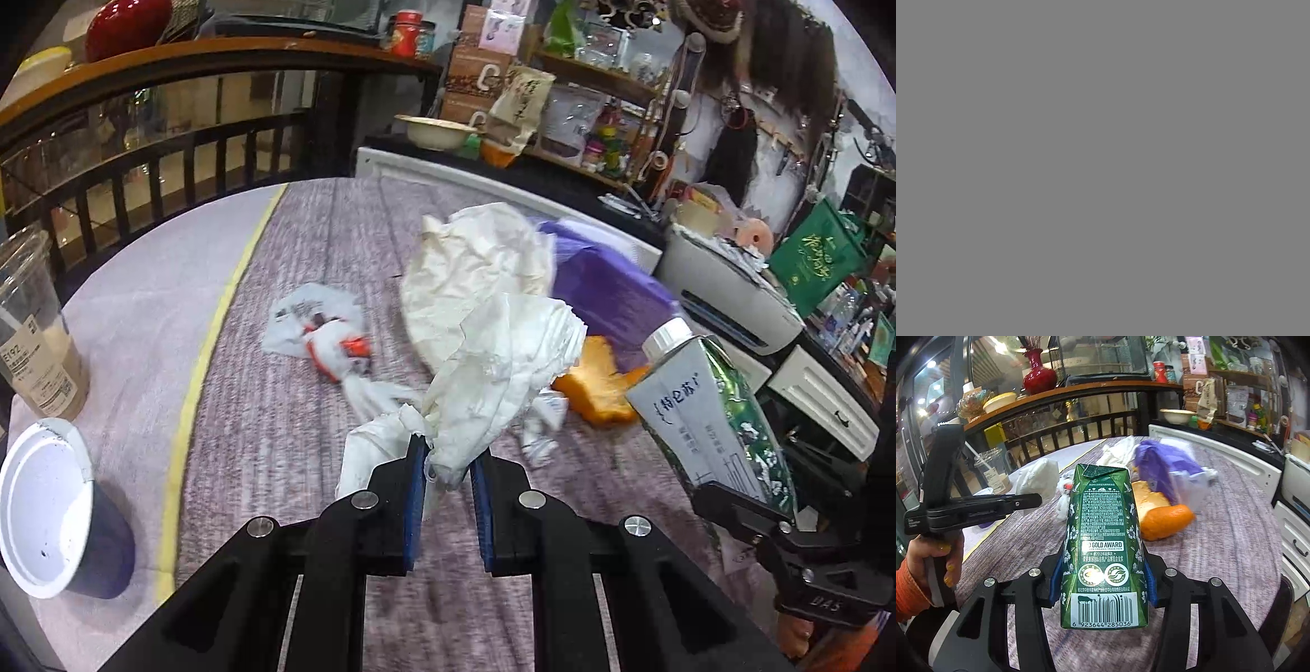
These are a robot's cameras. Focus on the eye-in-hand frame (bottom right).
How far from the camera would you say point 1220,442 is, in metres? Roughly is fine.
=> Approximately 0.50 m.
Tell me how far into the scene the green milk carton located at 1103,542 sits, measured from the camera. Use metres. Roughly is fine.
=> 0.09 m.
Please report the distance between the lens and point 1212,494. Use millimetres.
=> Somewhere near 259 mm.
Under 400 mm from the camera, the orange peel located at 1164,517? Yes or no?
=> Yes.
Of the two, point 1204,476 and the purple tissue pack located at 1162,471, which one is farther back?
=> The purple tissue pack located at 1162,471 lies farther out.
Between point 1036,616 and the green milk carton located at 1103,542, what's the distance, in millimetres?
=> Somewhere around 53 mm.
